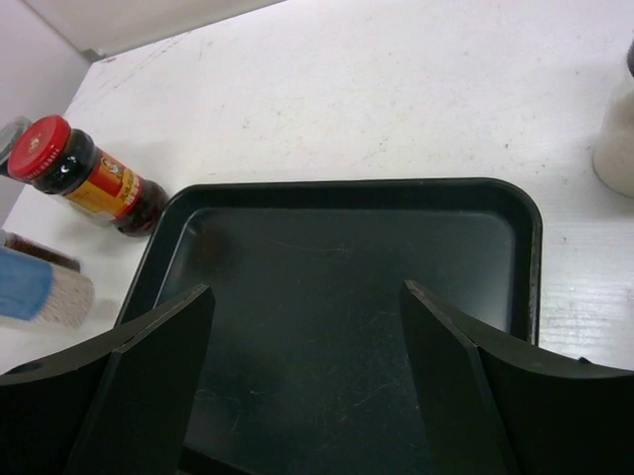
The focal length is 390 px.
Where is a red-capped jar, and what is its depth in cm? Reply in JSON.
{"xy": [55, 157], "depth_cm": 32.5}
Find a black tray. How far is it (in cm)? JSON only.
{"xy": [307, 386], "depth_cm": 28.3}
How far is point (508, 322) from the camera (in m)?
0.245
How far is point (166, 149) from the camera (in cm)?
48.5
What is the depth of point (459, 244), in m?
0.280
